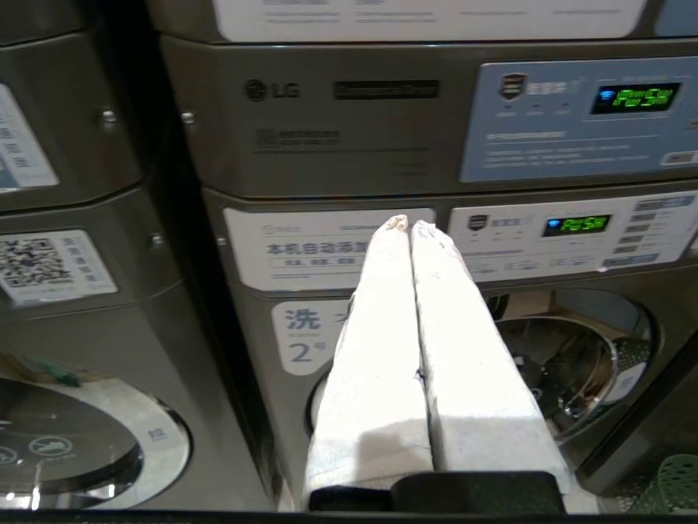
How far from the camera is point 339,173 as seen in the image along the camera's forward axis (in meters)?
0.405

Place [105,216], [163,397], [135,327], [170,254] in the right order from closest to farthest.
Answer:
[105,216], [170,254], [135,327], [163,397]

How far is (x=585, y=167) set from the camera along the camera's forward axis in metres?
0.417

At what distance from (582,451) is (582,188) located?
780mm

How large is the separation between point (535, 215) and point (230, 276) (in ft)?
1.046

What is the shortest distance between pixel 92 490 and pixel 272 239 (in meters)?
0.675

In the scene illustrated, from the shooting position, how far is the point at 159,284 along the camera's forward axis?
1.717 ft

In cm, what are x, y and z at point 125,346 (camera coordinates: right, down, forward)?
(-26.4, 9.9, 57.1)

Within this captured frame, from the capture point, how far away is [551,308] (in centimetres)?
59.0

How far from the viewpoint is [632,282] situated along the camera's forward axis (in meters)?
0.558

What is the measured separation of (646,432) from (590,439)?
121 millimetres

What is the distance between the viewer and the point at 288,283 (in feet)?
1.658

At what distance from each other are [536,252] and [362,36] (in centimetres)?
29.0

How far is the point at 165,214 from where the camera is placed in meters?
0.483

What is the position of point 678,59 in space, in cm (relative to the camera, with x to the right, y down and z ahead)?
(24.9, -15.4, 35.2)

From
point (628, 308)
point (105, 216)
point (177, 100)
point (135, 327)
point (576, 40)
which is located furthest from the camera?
point (628, 308)

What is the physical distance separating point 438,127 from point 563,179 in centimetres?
13.6

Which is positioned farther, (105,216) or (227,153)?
(105,216)

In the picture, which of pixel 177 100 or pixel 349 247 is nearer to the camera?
pixel 177 100

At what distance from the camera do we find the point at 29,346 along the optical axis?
0.539m

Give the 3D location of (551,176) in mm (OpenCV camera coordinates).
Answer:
(182, -77, 422)

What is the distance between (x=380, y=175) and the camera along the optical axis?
0.408 meters

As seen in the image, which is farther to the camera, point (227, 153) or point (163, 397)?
point (163, 397)
